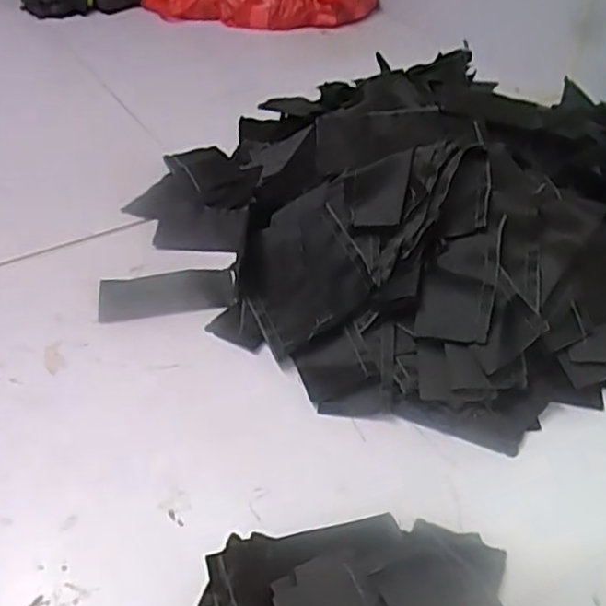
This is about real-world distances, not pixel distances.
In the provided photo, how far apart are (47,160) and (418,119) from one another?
32.82 inches

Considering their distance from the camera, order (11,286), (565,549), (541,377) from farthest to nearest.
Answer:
(11,286), (541,377), (565,549)

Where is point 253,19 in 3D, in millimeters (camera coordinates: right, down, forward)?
(-89, -515, 1187)

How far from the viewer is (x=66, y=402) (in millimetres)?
502

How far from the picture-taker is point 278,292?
563 millimetres

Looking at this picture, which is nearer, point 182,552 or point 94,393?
point 182,552

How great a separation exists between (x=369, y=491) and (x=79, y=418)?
215 mm

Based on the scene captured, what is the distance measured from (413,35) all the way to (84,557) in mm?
1137

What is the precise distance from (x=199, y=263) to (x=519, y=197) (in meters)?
0.298

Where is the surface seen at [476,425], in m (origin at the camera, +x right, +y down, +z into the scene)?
(0.123, 0.087, 0.466)

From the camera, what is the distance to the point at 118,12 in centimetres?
135.1

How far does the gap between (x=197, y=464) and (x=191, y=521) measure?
42mm

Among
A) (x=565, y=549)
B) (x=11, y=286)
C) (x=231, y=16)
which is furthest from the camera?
(x=231, y=16)

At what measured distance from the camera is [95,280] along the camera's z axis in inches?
24.43

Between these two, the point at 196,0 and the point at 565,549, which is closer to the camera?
the point at 565,549

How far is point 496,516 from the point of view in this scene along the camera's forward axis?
1.364 ft

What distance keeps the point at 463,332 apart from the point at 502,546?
5.83 inches

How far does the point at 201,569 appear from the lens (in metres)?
0.392

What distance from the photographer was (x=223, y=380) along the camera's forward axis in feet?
1.687

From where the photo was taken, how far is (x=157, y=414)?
49.1 cm

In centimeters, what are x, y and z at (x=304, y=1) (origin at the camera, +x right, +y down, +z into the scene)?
(0.3, -54.1, 116.5)

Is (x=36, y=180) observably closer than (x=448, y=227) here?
No

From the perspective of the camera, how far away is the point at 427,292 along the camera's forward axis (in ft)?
1.662
